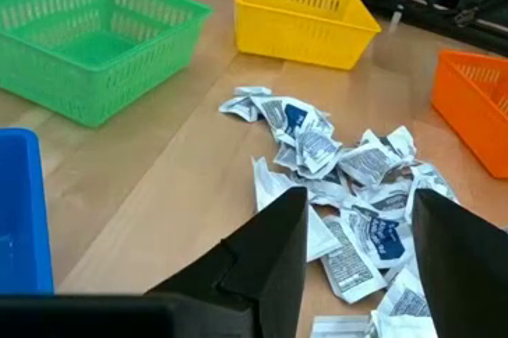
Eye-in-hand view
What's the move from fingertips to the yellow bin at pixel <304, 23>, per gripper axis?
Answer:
2 cm left, 1 cm up, 33 cm forward
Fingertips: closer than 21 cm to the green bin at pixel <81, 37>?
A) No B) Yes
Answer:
A)
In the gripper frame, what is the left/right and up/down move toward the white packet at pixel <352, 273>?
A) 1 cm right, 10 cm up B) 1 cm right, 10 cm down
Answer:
B)
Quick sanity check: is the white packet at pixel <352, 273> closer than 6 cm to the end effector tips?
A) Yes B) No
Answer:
B)
